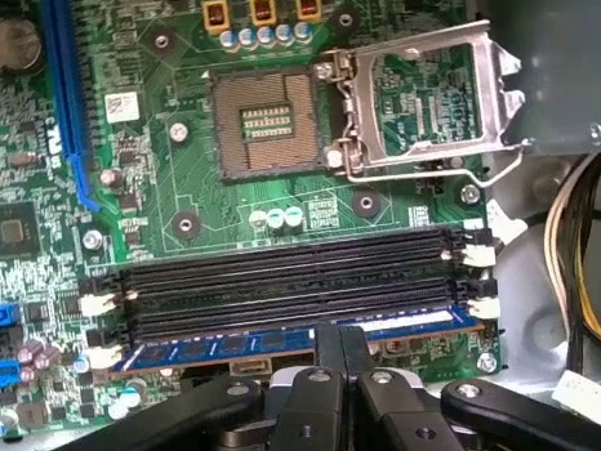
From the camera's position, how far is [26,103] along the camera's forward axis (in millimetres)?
205

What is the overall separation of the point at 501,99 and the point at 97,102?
0.158 meters

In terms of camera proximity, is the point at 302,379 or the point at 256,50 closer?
the point at 302,379

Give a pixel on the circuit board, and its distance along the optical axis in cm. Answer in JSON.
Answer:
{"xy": [200, 211], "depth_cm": 21.1}

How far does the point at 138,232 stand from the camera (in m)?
0.211

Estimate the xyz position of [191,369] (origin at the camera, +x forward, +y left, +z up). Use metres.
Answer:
(0.210, 0.044, -0.058)

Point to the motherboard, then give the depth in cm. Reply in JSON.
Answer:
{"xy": [148, 146], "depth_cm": 20.8}

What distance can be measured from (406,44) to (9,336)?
197 mm

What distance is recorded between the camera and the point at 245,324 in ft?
0.691

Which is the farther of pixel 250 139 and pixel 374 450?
pixel 250 139

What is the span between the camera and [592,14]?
0.449 feet

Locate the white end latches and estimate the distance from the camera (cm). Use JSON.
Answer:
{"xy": [481, 306], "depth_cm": 19.8}

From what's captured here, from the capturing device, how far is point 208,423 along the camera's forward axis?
10.3cm

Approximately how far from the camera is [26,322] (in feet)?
0.705

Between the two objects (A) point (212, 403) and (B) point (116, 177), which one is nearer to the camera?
(A) point (212, 403)

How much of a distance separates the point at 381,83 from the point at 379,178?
0.040m

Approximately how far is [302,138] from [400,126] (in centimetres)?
4.1

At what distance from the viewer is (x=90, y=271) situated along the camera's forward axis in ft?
0.700

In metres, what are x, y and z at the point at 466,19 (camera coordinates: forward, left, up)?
(0.204, -0.068, 0.084)

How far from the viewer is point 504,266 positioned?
22.4cm
